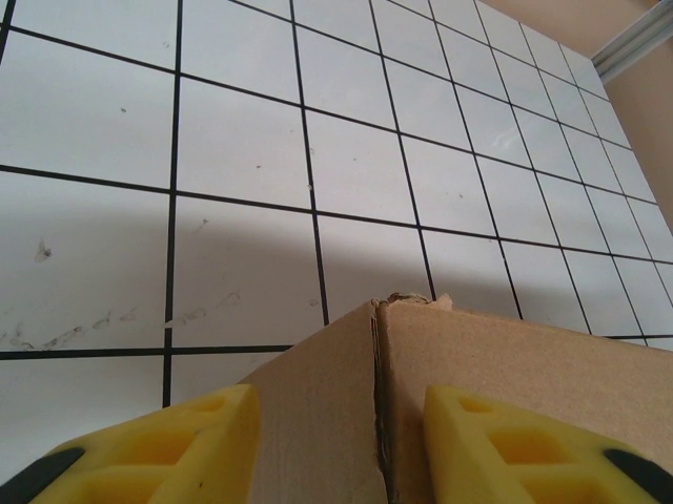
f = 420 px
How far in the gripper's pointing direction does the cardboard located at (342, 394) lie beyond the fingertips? 1.1 centimeters.
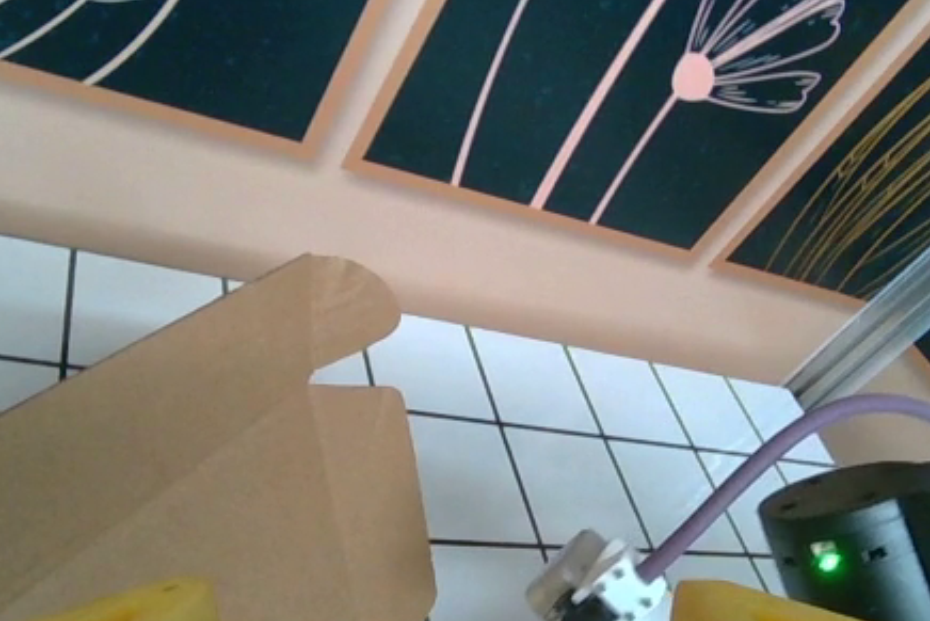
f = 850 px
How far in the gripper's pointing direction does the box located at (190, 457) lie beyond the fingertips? 14.5 centimeters.
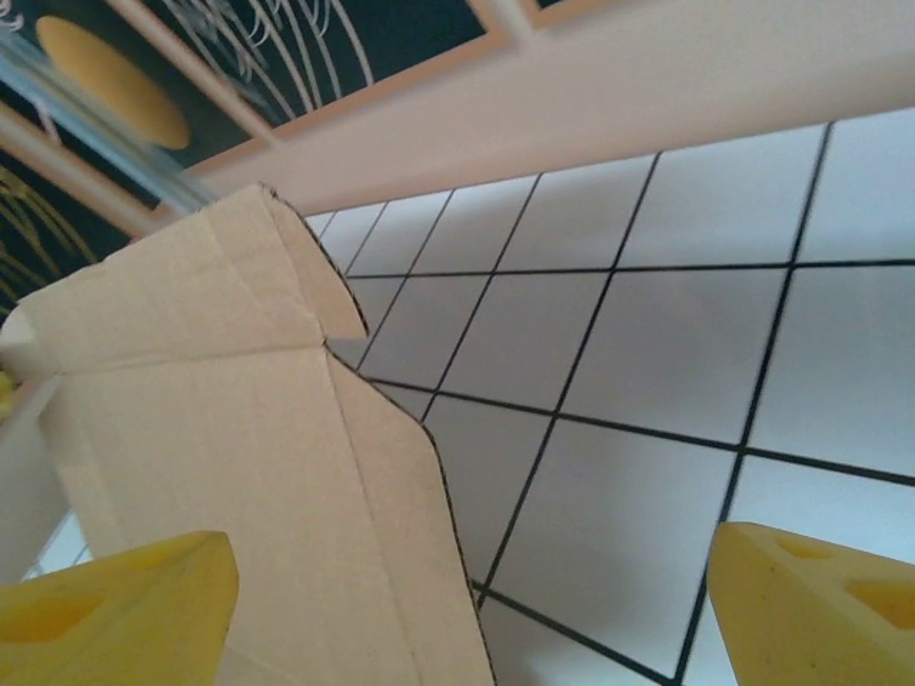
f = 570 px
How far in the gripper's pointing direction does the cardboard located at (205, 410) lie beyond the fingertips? 12.2 centimeters.
